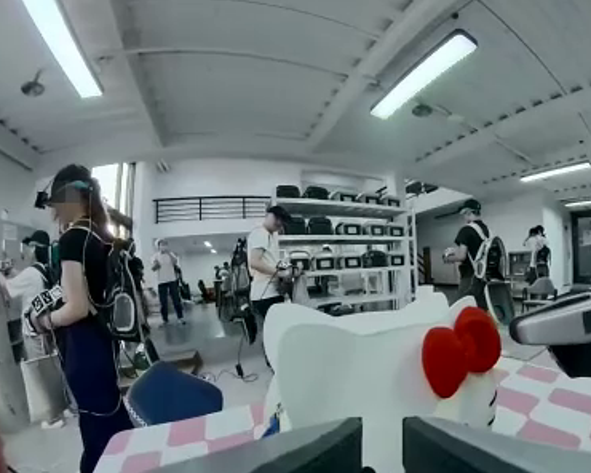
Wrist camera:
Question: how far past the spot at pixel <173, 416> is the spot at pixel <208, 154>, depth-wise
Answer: 2.96 metres

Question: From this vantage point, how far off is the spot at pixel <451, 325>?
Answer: 0.17 metres

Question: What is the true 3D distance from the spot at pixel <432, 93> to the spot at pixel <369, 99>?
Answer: 0.70 metres

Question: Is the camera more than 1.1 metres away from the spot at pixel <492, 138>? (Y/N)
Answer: Y

